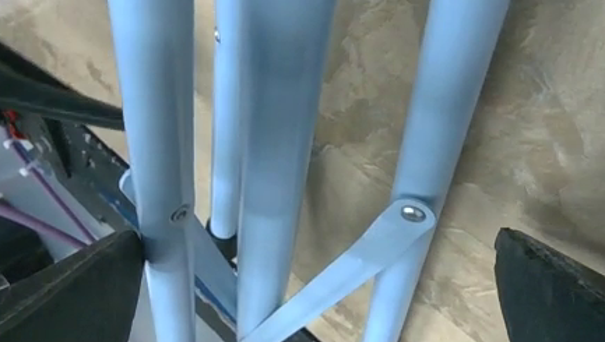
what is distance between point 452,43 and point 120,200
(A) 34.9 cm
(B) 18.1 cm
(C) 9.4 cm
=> (A)
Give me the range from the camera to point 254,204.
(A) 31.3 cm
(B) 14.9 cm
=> (B)
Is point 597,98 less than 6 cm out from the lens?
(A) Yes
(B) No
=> (B)
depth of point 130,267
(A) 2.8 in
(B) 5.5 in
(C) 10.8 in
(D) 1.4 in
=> (B)
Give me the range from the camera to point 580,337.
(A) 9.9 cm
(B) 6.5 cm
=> (A)
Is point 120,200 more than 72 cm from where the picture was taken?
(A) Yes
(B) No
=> (B)
